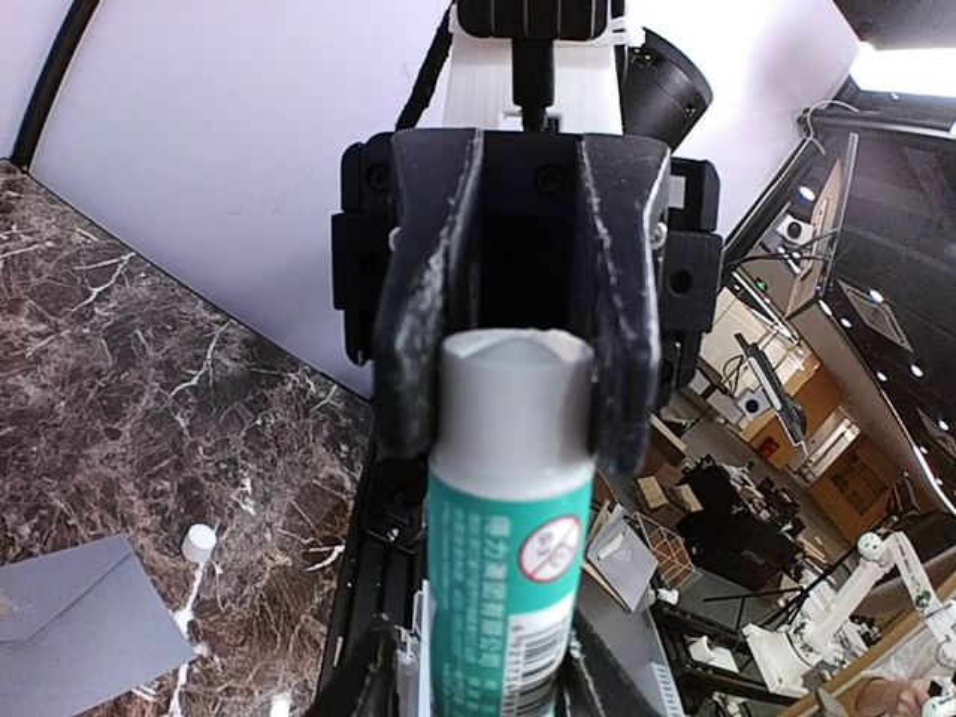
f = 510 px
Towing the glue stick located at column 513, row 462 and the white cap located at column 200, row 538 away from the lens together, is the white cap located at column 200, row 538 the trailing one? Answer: No.
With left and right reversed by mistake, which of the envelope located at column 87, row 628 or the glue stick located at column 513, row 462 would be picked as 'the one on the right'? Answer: The envelope.
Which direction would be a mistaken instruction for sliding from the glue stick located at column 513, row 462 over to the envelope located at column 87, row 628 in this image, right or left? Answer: Right.
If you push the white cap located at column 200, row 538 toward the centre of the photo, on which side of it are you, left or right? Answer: Left.
